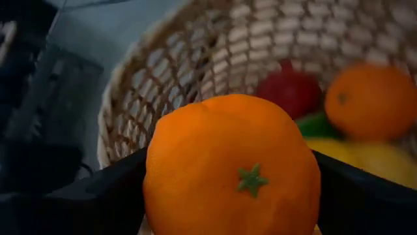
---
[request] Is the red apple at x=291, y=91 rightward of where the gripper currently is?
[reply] yes
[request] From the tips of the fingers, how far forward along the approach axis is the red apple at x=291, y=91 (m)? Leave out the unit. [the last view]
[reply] 0.147
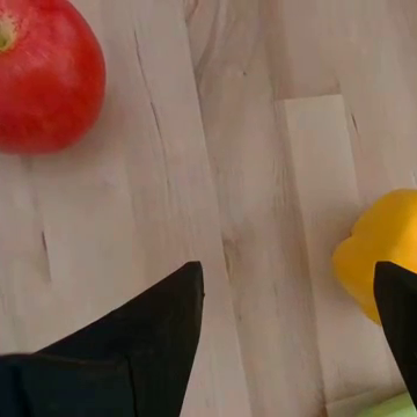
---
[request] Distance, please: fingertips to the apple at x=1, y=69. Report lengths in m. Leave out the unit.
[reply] 0.133
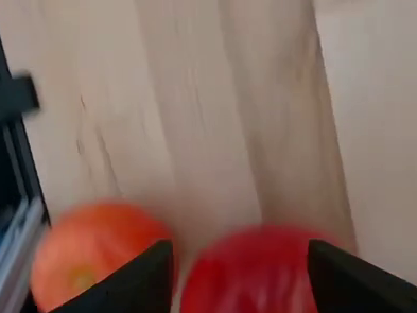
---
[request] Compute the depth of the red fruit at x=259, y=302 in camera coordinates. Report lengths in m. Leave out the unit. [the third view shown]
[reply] 0.126
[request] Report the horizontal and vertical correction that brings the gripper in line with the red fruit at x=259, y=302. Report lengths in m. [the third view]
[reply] right: 0.006; down: 0.026
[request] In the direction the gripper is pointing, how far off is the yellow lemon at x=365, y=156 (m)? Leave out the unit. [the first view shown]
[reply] 0.076
